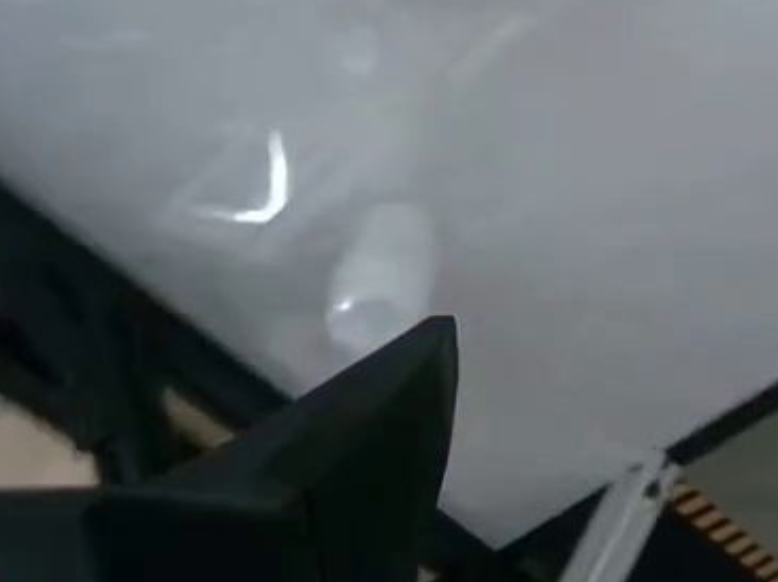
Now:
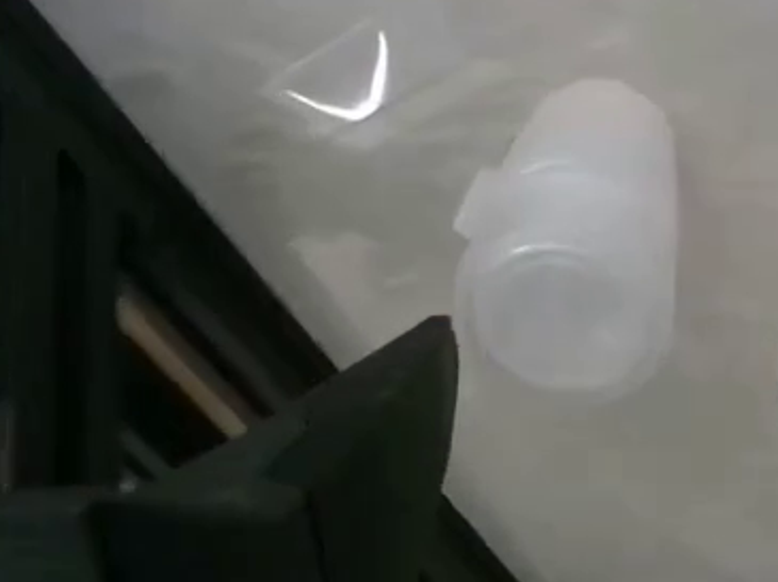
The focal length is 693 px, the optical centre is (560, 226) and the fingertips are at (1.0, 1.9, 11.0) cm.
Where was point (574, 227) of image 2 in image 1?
[376, 288]
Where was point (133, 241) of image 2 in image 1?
[156, 353]
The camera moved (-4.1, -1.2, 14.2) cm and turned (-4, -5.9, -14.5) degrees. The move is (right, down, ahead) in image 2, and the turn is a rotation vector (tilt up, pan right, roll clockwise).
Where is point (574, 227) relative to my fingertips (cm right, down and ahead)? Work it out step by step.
In image 1: (376, 288)
Lens distortion: small
With the camera's turn undone = (376, 288) rotated by (4, 5.9, 14.5) degrees = (447, 201)
Parallax in x = 447 - 574 = -127 px
Pixels from centre = 447 - 560 = -113 px
Depth = (focal length * move right - pixels from centre * move ahead) / parallax = (693 * (-4.1) - (-113) * 14.2) / (-127) = (-2841.3 - (-1604.6)) / (-127) = -1236.7 / (-127) = 9.7 cm
Right of the camera = (x - centre x) * depth / focal length = (574 - 560) * 9.7 / 693 = 0.2 cm
Down from the camera = (y - centre y) * depth / focal length = (227 - 226) * 9.7 / 693 = 0.0 cm
From the fingertips = (right, down, depth) - fingertips = (0.2, 0.0, 9.7) - (1.0, 1.9, 11.0) = (-0.8, -1.9, -1.3) cm
Would the fingertips close on that exact spot? no
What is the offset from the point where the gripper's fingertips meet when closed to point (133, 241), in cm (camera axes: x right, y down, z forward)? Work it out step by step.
In image 1: (156, 353)
Lens distortion: small
With the camera's turn undone = (156, 353) rotated by (4, 5.9, 14.5) degrees = (236, 209)
Parallax in x = 236 - 133 = 103 px
Pixels from centre = 236 - 560 = -324 px
Depth = (focal length * move right - pixels from centre * move ahead) / parallax = (693 * (-4.1) - (-324) * 14.2) / 103 = (-2841.3 - (-4600.8)) / 103 = 1759.5 / 103 = 17.1 cm
Right of the camera ~ -10.7 cm
Down from the camera ~ 0.4 cm
From the fingertips = (right, down, depth) - fingertips = (-10.7, 0.4, 17.1) - (1.0, 1.9, 11.0) = (-11.7, -1.5, 6.1) cm
Would the fingertips close on that exact spot? no
